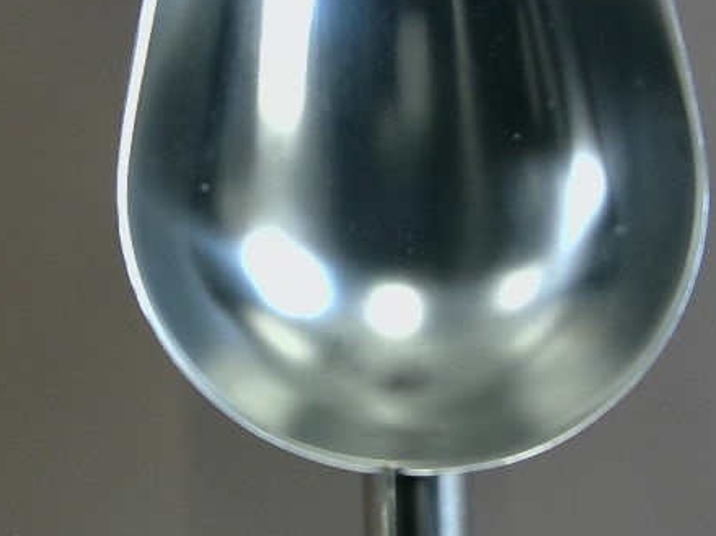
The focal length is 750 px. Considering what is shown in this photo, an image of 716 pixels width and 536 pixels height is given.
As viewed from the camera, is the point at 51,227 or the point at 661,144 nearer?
the point at 661,144

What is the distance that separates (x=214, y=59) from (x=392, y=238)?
50mm

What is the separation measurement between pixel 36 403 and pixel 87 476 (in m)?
0.028

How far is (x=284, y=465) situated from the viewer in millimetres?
232

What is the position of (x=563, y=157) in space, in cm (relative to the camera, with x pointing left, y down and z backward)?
(-4.1, -2.2, -15.0)

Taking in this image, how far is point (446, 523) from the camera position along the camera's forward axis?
12.1cm

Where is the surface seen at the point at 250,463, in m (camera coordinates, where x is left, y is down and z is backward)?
(0.033, 0.060, -0.233)

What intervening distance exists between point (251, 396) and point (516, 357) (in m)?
0.050

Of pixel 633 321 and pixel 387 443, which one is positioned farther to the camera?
pixel 633 321

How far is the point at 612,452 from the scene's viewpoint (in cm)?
22.5

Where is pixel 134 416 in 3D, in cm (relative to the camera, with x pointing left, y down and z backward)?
(6.9, 4.6, -23.4)

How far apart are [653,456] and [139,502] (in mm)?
156

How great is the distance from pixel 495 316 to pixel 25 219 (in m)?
0.156

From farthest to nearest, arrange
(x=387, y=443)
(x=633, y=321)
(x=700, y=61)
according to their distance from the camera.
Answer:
(x=700, y=61) → (x=633, y=321) → (x=387, y=443)

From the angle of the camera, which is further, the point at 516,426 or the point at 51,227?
the point at 51,227

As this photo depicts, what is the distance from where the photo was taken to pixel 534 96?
14.9 cm

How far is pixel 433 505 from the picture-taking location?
121 mm

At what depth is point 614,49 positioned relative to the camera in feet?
0.523

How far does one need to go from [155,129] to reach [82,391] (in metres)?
0.119

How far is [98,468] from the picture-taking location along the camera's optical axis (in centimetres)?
23.7

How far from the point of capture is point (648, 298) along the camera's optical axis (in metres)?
0.154

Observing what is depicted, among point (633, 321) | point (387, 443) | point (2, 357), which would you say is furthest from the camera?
point (2, 357)

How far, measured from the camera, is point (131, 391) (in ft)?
0.767
